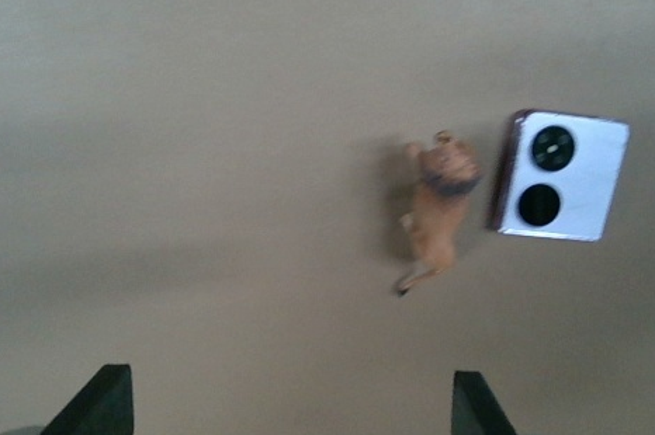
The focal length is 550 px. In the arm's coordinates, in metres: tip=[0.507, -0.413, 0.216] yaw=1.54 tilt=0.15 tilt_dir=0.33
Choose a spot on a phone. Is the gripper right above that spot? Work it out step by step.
Phone: at (562, 162)
Spot straight below the gripper: (295, 216)
Gap right in the image ≈ 0.175 m
Gap up in the image ≈ 0.037 m
Image right, in the arm's axes = (cos(yaw), sin(yaw)) = (cos(1.54), sin(1.54)) = (0.031, 1.000)
Image up, in the arm's axes = (-sin(yaw), cos(yaw)) = (-1.000, 0.031)
Move = gap right · image right + gap up · image up = 0.175 · (0.031, 1.000) + 0.037 · (-1.000, 0.031) = (-0.032, 0.176) m
Target = tip + move = (0.507, -0.413) + (-0.032, 0.176) = (0.475, -0.237) m
Distance to move = √((-0.032)² + 0.176²) = 0.179 m
Lined up (within 0.02 m)? 0.179 ≥ 0.02, so no
